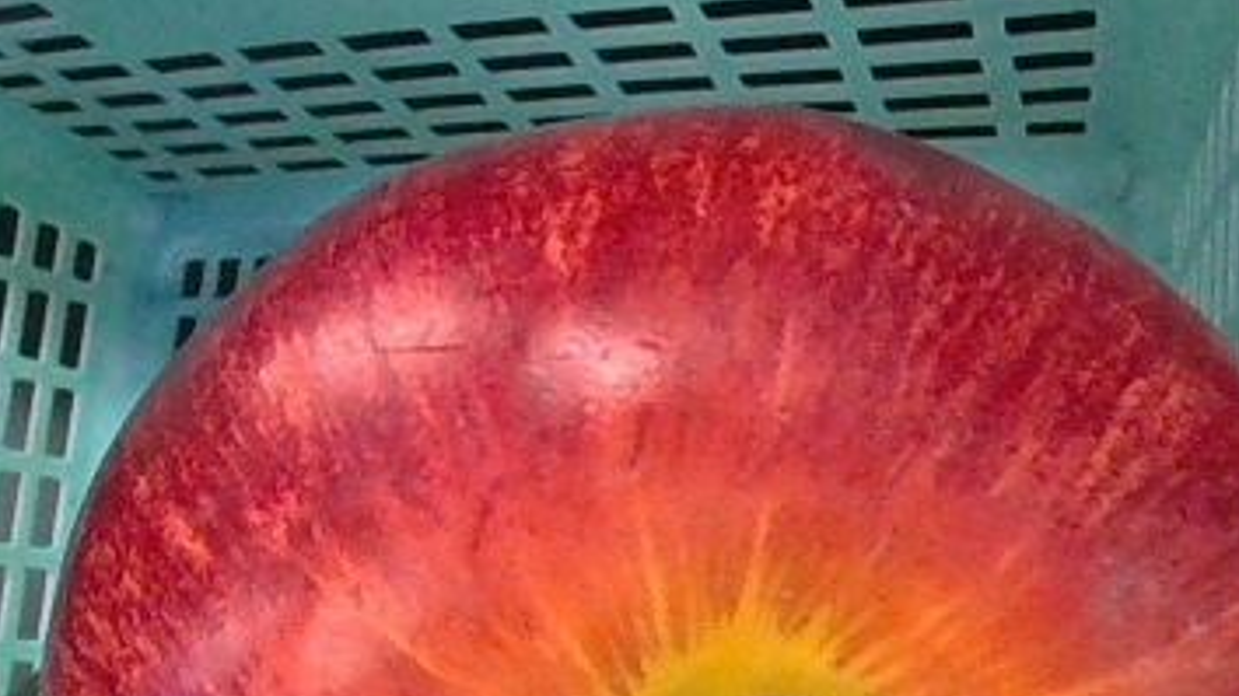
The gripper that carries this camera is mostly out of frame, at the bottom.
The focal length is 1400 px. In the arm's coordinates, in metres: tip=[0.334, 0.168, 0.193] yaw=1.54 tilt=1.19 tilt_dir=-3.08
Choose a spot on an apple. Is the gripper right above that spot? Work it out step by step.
Apple: pixel (719, 610)
Where the gripper would land: (667, 689)
Gap right in the picture ≈ 0.007 m
Gap up in the picture ≈ -0.012 m, ignoring height (the point only appears above the landing spot because of the viewpoint)
Picture right, in the arm's axes = (cos(yaw), sin(yaw)) = (cos(1.54), sin(1.54)) = (0.031, 1.000)
Picture up, in the arm's axes = (-sin(yaw), cos(yaw)) = (-1.000, 0.031)
Move = gap right * picture right + gap up * picture up = 0.007 * (0.031, 1.000) + (-0.012) * (-1.000, 0.031) = (0.012, 0.007) m
Target = tip + move = (0.334, 0.168) + (0.012, 0.007) = (0.346, 0.175) m
Length of the move = sqrt(0.012^2 + 0.007^2) = 0.014 m
Lined up (within 0.02 m)? 0.014 < 0.02, so yes
